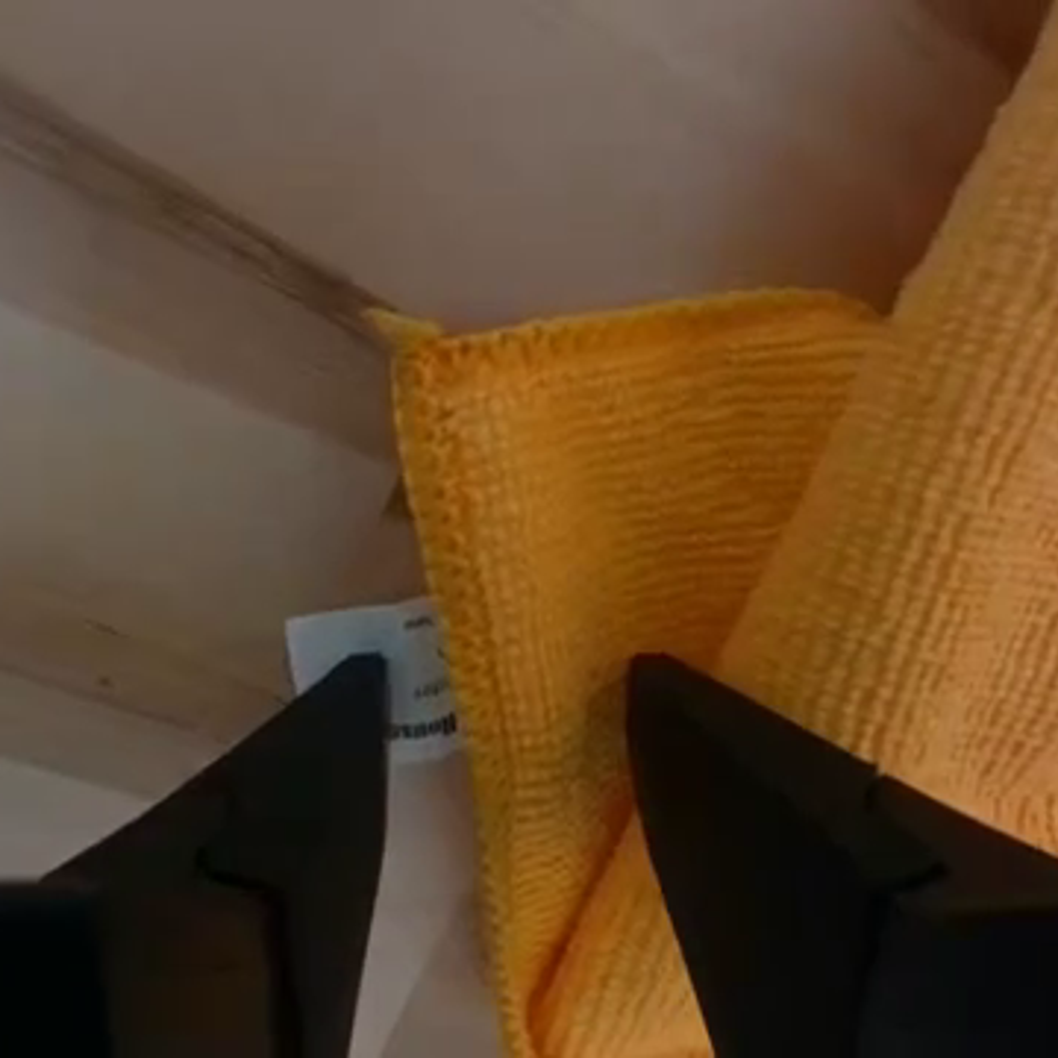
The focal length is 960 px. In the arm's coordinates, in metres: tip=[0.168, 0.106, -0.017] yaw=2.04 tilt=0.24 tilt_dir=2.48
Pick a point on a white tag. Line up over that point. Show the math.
White tag: at (418, 671)
Where the gripper would land: (521, 703)
Error right in the image ~ -0.012 m
Error up in the image ~ 0.006 m
Image right, in the arm's axes = (cos(yaw), sin(yaw)) = (cos(2.04), sin(2.04)) = (-0.452, 0.892)
Image up, in the arm's axes = (-sin(yaw), cos(yaw)) = (-0.892, -0.452)
Move = error right * image right + error up * image up = -0.012 * (-0.452, 0.892) + 0.006 * (-0.892, -0.452) = (0.000, -0.013) m
New position = tip + move = (0.168, 0.106) + (0.000, -0.013) = (0.168, 0.093) m
Length of the move = sqrt(0.000**2 + (-0.013)**2) = 0.013 m
Already lined up (within 0.02 m)? 0.013 < 0.02, so yes
